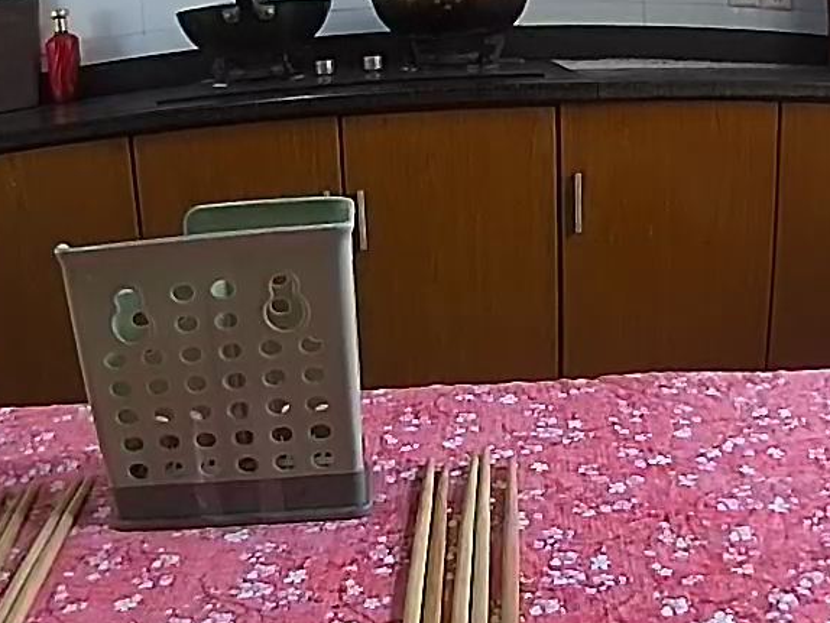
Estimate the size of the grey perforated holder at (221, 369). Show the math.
Real span ≈ 15.2 cm
Edge pixels: (203, 205), (223, 524)
Span in the image = √((223 - 203)² + (524 - 205)²) = 320 px
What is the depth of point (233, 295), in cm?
36.7
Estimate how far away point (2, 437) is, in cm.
49.9
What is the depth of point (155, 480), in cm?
40.0
